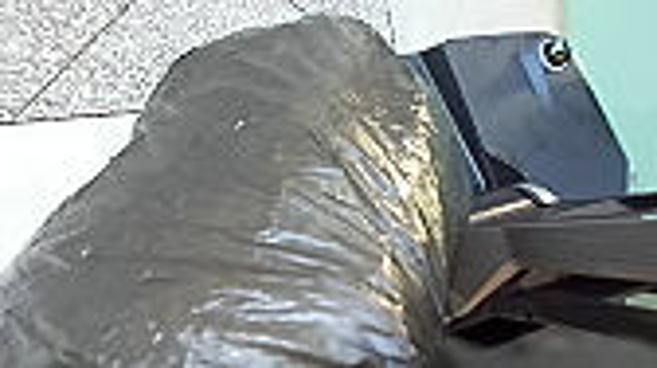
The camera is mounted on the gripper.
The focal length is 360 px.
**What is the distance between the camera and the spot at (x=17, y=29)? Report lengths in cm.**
Its depth is about 72.3 cm.

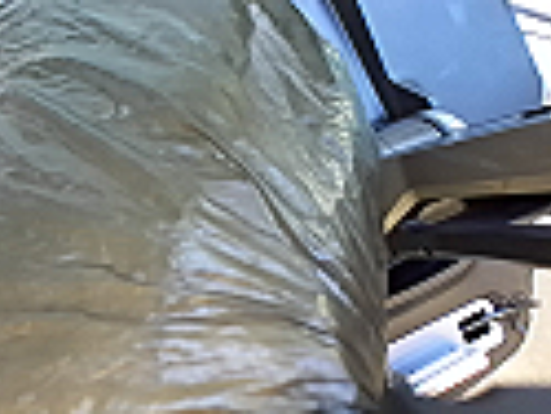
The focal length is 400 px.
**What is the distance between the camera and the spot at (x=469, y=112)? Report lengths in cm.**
Its depth is about 51.7 cm.

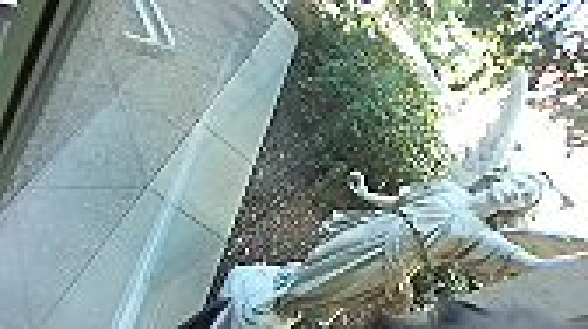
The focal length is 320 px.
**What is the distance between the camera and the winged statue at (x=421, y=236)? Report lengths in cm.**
Its depth is about 106.1 cm.

